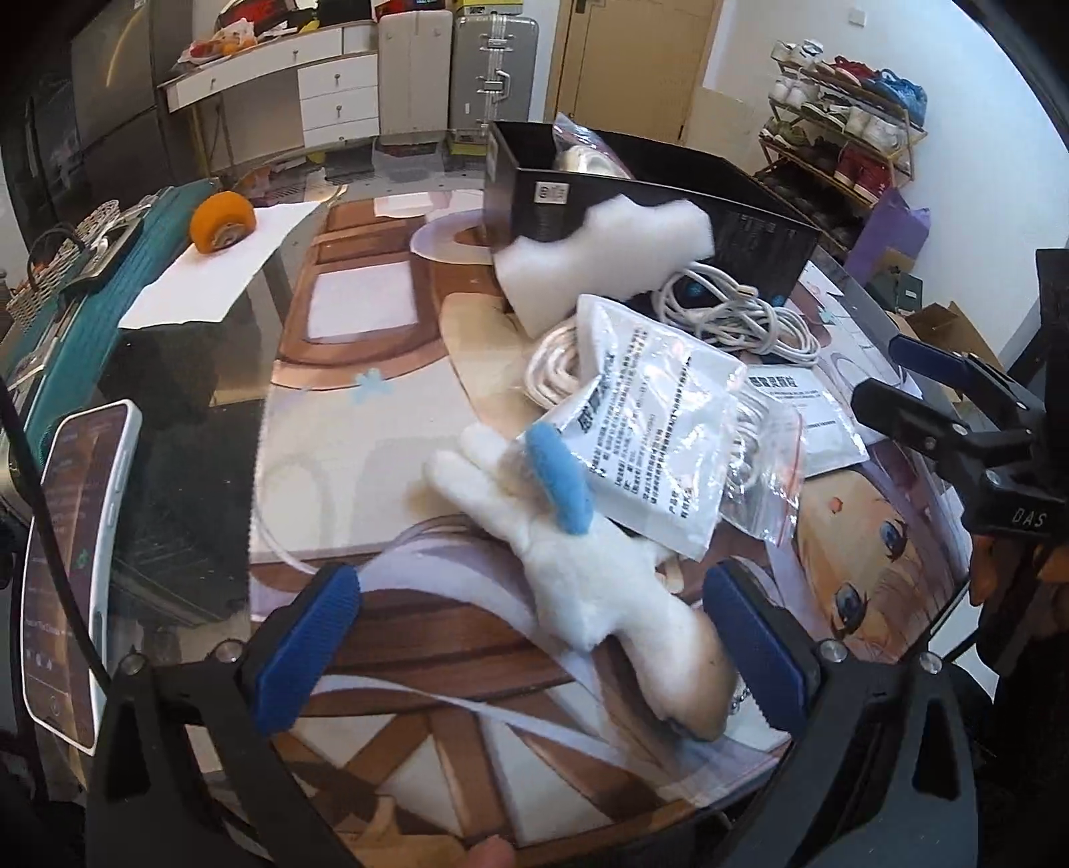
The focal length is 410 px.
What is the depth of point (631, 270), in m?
0.151
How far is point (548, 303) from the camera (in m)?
0.157
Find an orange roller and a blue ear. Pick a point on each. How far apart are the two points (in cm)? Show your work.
Orange roller: pixel (224, 218), depth ≈ 20.4 cm
Blue ear: pixel (554, 465), depth ≈ 10.7 cm
Gap in the image plane ≈ 29.0 cm
Depth gap = 20.4 − 10.7 = 9.7 cm
Straight-line distance = √(gap in the image plane² + depth gap²) = √(29.0² + 9.7²) = 30.6 cm
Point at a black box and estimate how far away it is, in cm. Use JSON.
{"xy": [766, 242], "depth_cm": 17.2}
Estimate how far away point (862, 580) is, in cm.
12.9
